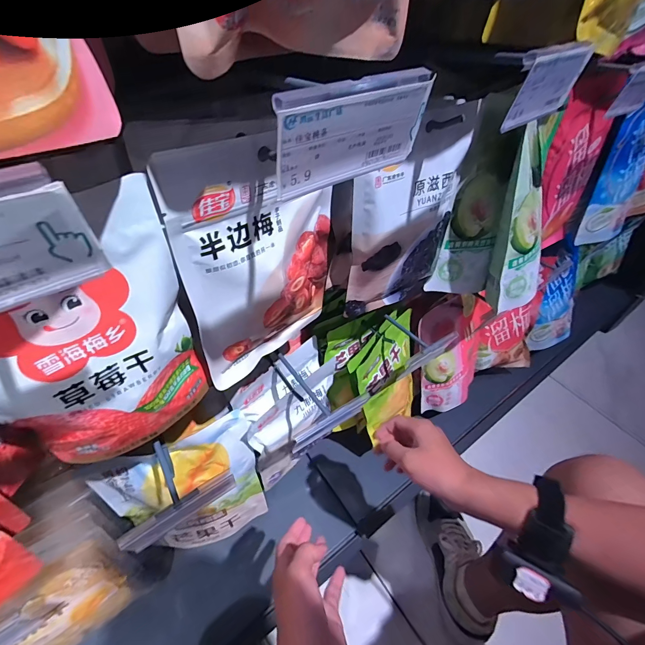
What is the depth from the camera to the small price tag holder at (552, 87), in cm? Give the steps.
Edges: (500, 132), (592, 46)
True size parallel to the image plane ≈ 8.5 cm
Size in pixels = √((592 - 500)² + (132 - 46)²) = 126 px
Focal length ≈ 340 px
Depth = focal length × true size / size in pixels = 340 × 8.5 / 126 = 22.9 cm
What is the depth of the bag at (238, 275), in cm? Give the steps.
Edges: (162, 151), (235, 385)
True size parallel to the image plane ≈ 22.1 cm
Size in pixels = √((235 - 162)² + (385 - 151)²) = 245 px
Depth = focal length × true size / size in pixels = 340 × 22.1 / 245 = 30.7 cm
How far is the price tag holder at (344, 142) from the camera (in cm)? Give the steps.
Edges: (274, 112), (435, 77)
True size parallel to the image plane ≈ 7.8 cm
Size in pixels = √((435 - 274)² + (112 - 77)²) = 165 px
Depth = focal length × true size / size in pixels = 340 × 7.8 / 165 = 16.1 cm
